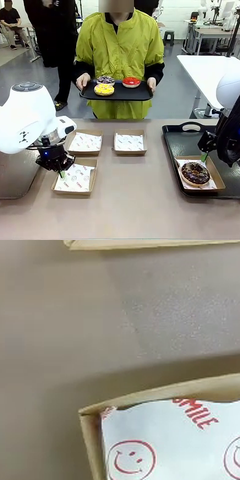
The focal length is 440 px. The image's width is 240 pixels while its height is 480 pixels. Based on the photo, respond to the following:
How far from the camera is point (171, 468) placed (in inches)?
5.82

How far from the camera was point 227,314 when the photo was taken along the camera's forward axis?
0.149 metres

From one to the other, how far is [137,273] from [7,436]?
71 millimetres

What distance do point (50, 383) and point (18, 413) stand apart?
0.049ft

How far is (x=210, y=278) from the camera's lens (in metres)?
0.147

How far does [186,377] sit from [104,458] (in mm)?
39

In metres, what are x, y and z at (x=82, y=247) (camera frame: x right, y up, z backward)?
(-0.011, 0.034, -0.130)

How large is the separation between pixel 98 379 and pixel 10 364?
0.030 meters

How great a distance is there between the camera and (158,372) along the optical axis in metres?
0.149

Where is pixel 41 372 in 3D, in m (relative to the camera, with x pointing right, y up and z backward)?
(-0.026, -0.004, -0.146)

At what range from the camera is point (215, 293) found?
148mm

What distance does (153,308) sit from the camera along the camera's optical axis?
0.146m

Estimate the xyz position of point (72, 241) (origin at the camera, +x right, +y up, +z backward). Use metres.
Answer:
(-0.014, 0.036, -0.131)

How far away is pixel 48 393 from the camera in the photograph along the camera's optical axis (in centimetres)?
14.7

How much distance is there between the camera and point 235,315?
149 millimetres

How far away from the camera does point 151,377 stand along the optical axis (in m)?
0.150

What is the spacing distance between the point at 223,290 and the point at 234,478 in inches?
2.59
